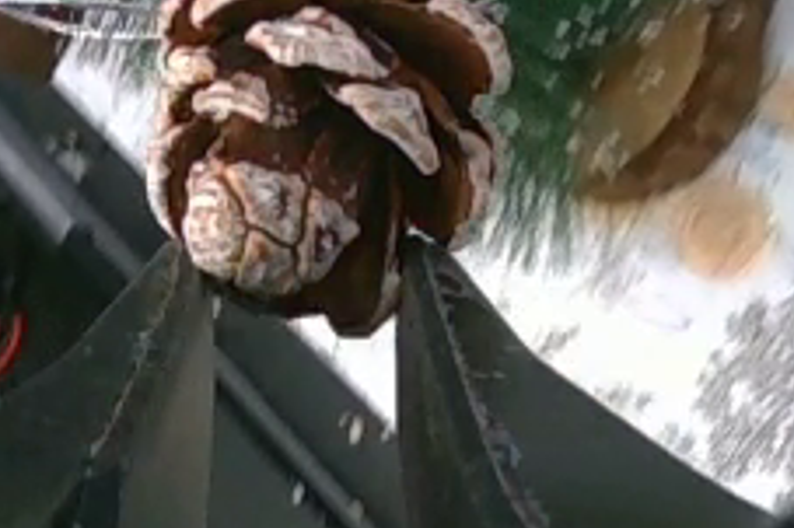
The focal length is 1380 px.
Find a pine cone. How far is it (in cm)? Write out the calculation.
Pixel: (327, 64)
Edge pixels: (161, 112), (498, 151)
Span in pixels = √((498 - 161)² + (151 - 112)²) = 339 px
Physical span ≈ 3.4 cm
Distance = focal length × physical span / span in pixels = 1380 × 3.4 / 339 = 13.8 cm
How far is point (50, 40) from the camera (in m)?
0.287
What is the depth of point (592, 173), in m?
0.375
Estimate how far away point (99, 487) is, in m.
0.081
